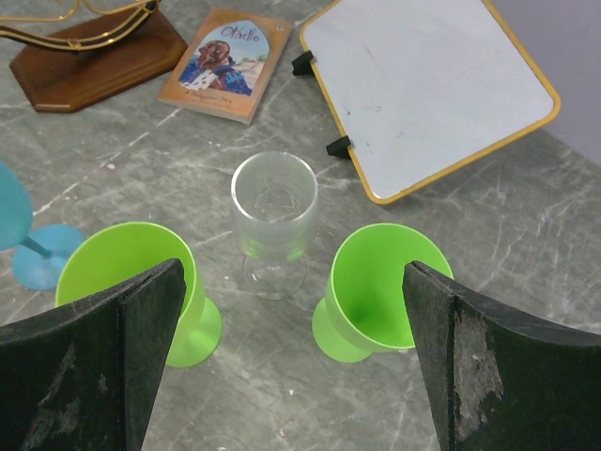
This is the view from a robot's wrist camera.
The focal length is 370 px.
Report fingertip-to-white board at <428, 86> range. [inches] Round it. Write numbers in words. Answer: fourteen inches
